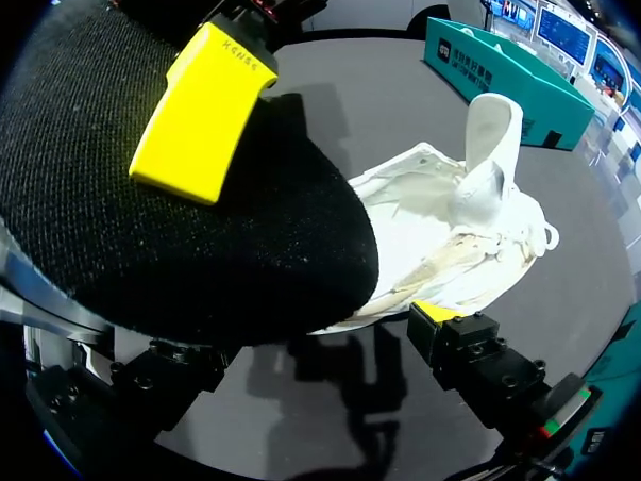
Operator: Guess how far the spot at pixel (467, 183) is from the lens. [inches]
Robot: 2.8 inches.
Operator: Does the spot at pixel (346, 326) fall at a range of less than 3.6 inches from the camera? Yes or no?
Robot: No.
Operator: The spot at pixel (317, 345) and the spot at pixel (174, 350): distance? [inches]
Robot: 5.6 inches.
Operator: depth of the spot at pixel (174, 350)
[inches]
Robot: 2.4 inches.
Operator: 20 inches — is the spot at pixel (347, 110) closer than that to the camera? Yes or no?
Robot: Yes.
